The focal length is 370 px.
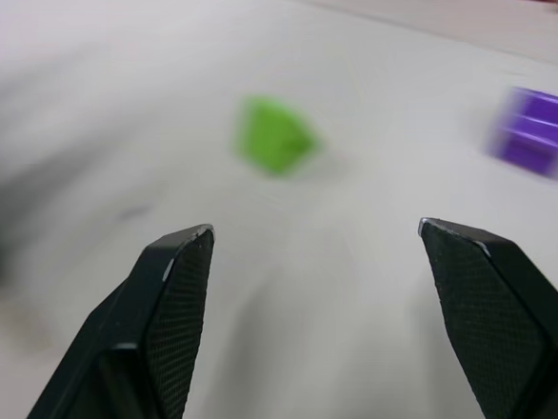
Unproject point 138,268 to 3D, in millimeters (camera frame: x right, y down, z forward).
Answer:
(-27, 11, 72)

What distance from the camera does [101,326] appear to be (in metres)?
0.061

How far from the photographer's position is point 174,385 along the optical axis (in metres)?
0.070

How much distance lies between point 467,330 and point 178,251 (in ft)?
0.207

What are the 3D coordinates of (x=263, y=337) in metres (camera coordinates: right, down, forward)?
(-0.005, 0.044, 0.130)

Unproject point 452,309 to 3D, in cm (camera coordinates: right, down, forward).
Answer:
(4.1, 2.3, 8.7)

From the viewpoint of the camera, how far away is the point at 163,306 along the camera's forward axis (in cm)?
6.4

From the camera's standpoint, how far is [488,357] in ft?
0.234

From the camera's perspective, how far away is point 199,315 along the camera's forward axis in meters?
0.088

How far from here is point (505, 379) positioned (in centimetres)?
6.6

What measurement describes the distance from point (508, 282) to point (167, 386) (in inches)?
2.46

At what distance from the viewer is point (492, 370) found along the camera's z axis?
0.070m

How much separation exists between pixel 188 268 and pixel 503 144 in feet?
0.609

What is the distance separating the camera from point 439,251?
0.095 m

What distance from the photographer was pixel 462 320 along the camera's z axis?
82 millimetres
